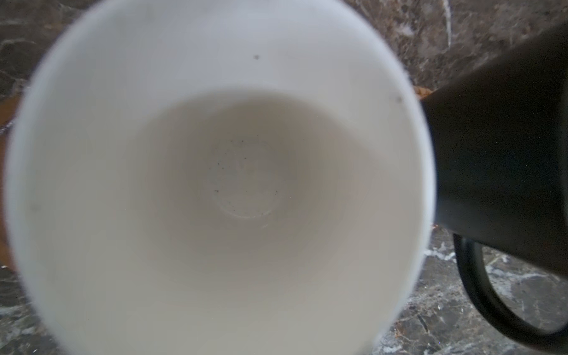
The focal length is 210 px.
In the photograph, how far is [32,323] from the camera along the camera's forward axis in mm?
132

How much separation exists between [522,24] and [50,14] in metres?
0.35

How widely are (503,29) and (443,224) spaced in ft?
0.59

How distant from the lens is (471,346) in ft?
0.61

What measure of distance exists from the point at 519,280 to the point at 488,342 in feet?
0.19

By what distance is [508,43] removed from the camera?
0.18 m

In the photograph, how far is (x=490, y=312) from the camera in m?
0.11

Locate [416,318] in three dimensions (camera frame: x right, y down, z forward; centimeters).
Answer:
(10.7, 10.7, 17.7)

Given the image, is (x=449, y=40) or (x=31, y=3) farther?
(x=449, y=40)

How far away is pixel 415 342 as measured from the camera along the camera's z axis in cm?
17.8

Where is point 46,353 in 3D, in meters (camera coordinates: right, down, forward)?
(-0.159, 0.110, 0.134)

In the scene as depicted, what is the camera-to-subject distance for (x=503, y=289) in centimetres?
19.0

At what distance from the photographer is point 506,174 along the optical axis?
0.07 meters

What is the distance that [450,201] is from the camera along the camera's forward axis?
9.3 centimetres

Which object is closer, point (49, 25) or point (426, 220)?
point (426, 220)

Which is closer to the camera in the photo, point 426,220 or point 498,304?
point 426,220

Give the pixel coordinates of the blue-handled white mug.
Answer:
(217, 184)
